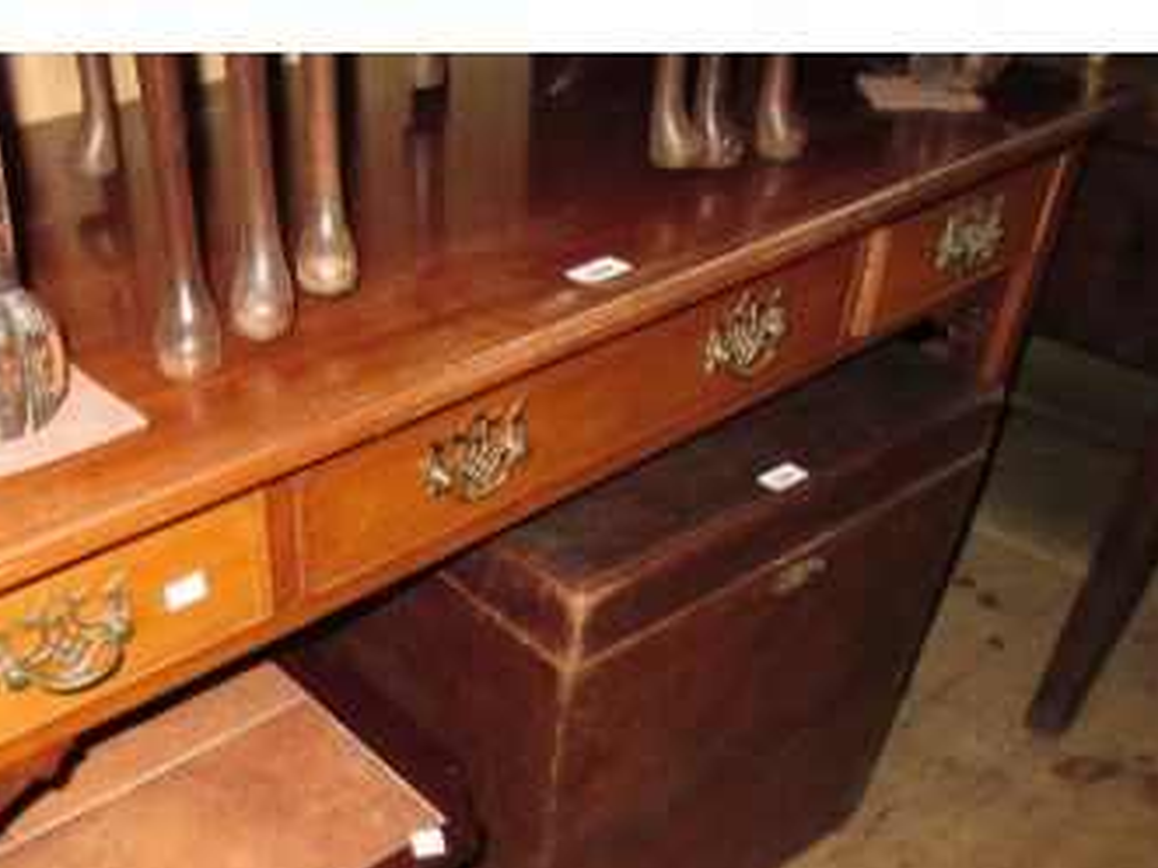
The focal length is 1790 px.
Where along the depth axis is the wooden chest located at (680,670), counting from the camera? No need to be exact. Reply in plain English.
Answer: Maybe 55 in.
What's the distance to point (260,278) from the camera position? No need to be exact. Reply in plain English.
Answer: It's 44 in away.
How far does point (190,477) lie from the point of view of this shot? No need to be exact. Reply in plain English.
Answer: It's roughly 40 in from the lens.
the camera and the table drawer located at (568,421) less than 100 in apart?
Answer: yes
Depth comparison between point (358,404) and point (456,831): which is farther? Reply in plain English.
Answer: Point (456,831), by depth.
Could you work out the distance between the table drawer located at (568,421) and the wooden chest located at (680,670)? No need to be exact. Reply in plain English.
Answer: Looks like 10 in.
